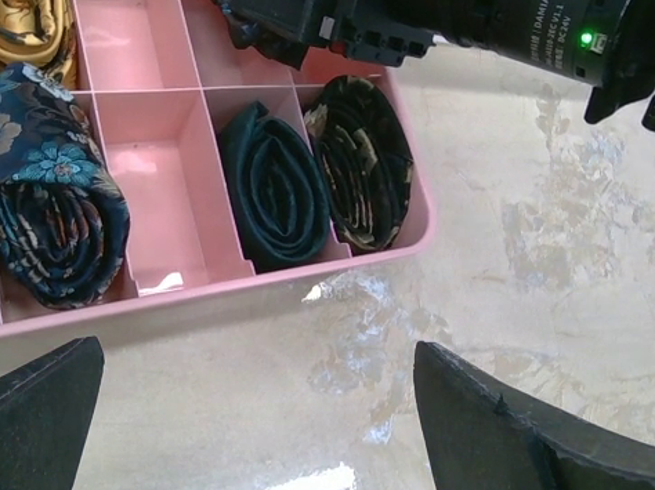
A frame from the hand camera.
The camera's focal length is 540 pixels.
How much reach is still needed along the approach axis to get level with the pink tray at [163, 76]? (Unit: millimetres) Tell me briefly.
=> 250 millimetres from the fingertips.
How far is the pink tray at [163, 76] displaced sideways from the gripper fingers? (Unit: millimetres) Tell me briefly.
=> 71 millimetres left, more or less.
